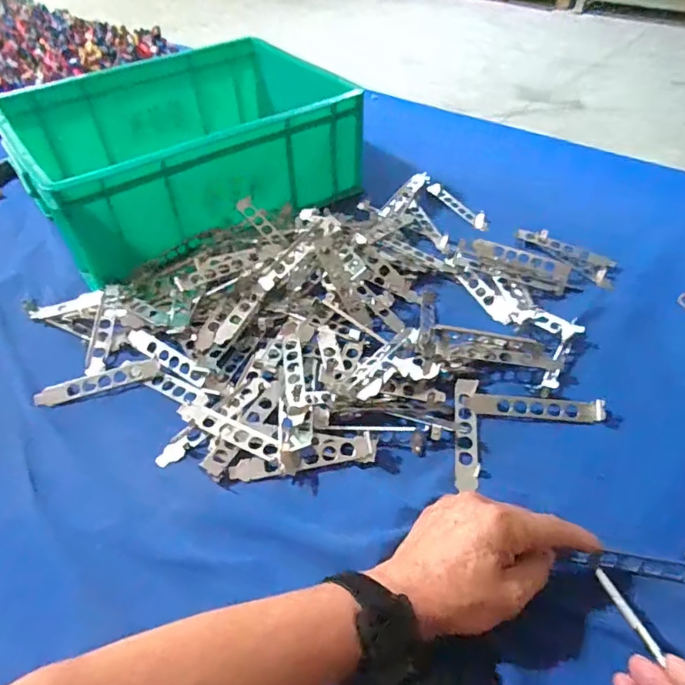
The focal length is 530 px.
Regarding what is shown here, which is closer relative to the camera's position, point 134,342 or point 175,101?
point 134,342

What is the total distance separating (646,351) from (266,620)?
460 mm

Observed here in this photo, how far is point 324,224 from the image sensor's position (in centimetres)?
58.5

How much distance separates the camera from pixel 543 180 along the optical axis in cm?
83.5

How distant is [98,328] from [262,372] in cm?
19.5

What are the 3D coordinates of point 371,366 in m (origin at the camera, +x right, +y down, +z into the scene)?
(0.028, 0.023, 0.507)

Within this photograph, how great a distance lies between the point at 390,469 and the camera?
446 millimetres

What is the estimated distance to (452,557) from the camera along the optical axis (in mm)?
328

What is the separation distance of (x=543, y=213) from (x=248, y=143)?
42.3 cm

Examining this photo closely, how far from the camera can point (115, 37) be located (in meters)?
1.288

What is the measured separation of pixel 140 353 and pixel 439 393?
1.036 ft

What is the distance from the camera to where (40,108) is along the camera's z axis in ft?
2.302

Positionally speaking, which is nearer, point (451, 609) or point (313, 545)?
point (451, 609)

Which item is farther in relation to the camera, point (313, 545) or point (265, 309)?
point (265, 309)

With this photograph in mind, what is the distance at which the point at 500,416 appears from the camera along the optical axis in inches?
18.70

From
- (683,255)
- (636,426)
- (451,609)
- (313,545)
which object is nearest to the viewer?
(451,609)

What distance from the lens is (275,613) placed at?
27.1 centimetres

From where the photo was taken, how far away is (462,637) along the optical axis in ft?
1.117

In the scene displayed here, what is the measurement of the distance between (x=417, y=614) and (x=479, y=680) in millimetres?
66

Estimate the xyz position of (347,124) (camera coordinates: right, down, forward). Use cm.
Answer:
(0.7, -28.6, 69.0)

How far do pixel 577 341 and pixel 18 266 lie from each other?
0.693 meters

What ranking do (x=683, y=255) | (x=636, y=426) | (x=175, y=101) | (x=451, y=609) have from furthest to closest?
(x=175, y=101) → (x=683, y=255) → (x=636, y=426) → (x=451, y=609)

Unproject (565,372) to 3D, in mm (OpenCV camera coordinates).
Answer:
(218, 30, 514)
